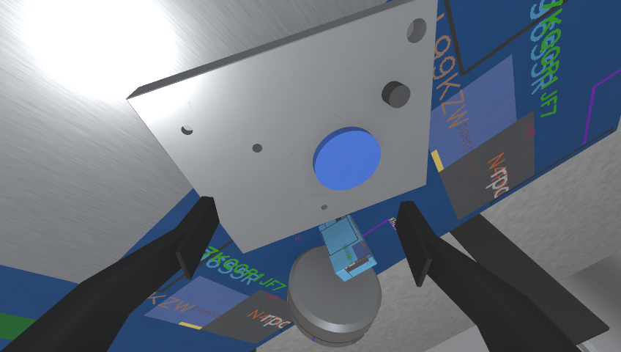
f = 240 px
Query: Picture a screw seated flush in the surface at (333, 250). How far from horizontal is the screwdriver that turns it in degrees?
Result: 0
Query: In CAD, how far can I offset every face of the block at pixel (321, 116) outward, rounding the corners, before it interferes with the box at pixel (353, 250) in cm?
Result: 2
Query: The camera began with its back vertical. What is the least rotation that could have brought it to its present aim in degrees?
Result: 52
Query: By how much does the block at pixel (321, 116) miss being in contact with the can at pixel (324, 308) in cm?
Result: 4
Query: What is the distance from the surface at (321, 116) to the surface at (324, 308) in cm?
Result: 15
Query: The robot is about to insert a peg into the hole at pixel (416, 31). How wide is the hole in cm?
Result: 1
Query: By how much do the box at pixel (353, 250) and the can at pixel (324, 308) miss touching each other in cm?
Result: 1
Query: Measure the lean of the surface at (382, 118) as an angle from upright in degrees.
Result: 90
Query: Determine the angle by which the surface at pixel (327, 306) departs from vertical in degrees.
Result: 0
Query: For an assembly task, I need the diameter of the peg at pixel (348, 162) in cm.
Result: 5
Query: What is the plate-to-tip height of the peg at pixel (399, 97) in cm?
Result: 1
